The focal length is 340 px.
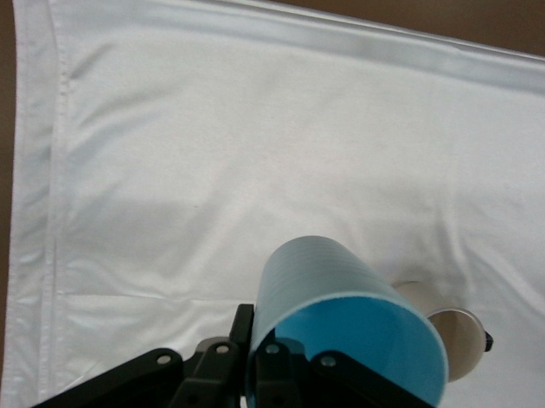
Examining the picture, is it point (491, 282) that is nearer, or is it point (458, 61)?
point (458, 61)

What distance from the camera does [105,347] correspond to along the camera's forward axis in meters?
0.430

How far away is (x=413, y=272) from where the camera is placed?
1.455 feet

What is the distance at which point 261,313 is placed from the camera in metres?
0.135

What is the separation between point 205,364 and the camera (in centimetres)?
10.8

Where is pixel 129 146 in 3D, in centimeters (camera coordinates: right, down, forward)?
(-16.8, -6.7, 39.4)

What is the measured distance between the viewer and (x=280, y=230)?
0.422 m

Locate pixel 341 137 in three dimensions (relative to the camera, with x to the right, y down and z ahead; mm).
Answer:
(84, -82, 409)

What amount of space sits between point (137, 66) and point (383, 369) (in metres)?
0.383

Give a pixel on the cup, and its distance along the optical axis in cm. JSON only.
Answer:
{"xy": [343, 306], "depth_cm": 19.4}

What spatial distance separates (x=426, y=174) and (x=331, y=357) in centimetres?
37.1

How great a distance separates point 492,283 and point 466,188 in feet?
0.465

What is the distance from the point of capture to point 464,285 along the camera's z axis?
17.78 inches

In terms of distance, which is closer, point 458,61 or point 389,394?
point 389,394

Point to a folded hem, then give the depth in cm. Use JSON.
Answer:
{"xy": [37, 212], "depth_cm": 39.8}

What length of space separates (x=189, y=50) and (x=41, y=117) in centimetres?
18.5

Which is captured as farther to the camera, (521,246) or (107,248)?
(521,246)

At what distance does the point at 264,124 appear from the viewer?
400 mm

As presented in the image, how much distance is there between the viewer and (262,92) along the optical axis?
15.54 inches
